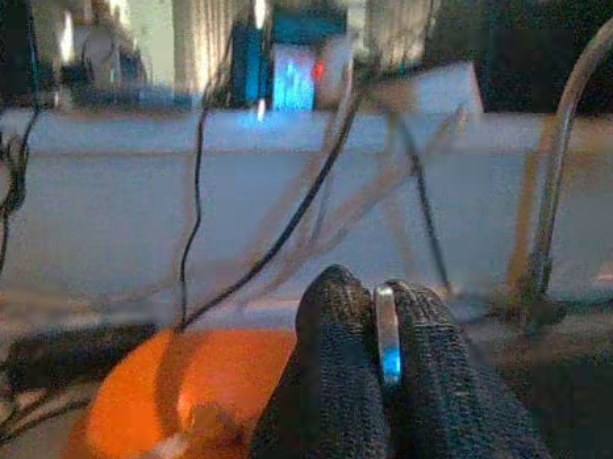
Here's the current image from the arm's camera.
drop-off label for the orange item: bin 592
Going by depth from the camera, is the spot at (161, 354) the nearer one relative to the spot at (386, 334)? Answer yes or no.
=> No.
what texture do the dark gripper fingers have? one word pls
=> ribbed
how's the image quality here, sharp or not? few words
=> blurry and grainy
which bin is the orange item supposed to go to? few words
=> bin 592
between the spot at (58, 378) and the spot at (459, 337) which is further from camera
Use a full sentence.
=> Out of the spot at (58, 378) and the spot at (459, 337), the one further from the camera is the spot at (58, 378).
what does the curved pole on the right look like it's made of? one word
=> metal
How far back from the lens is the spot at (86, 36)? Use a full sentence.
=> In this image, the depth of the spot at (86, 36) is roughly 52 cm.
dist the spot at (58, 378) to the spot at (294, 383)? Use a full sentence.
=> The Euclidean distance from the spot at (58, 378) to the spot at (294, 383) measures 46 cm.
